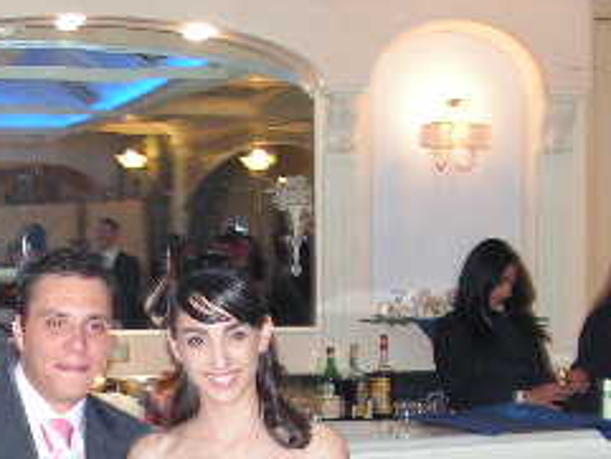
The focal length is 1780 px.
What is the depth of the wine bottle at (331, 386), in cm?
671.4
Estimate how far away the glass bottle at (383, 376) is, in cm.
596.3
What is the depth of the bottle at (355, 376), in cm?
671.3
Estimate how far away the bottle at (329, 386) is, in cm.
671.4
